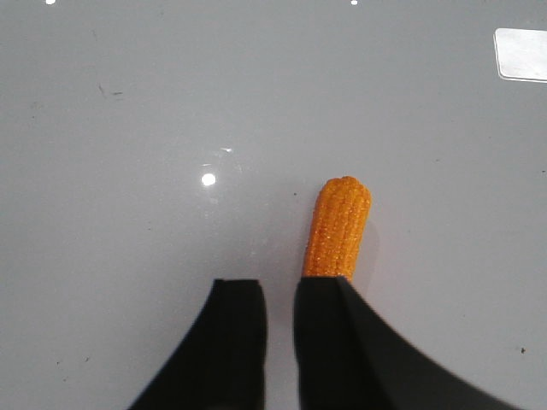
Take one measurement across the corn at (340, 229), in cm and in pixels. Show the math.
Actual size ≈ 4.2 cm
Edge pixels: (312, 222), (362, 235)
Size in pixels = √((362 − 312)² + (235 − 222)²) = 52 px
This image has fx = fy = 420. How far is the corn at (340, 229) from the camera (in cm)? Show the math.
Distance from the camera = focal length × actual size ÷ size in pixels = 420 × 4.2 ÷ 52 = 33.9 cm
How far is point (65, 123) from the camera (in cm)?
45.6
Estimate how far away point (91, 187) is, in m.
0.416
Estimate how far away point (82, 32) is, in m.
0.524
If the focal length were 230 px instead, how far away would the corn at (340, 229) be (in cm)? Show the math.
Distance from the camera = focal length × actual size ÷ size in pixels = 230 × 4.2 ÷ 52 = 18.6 cm
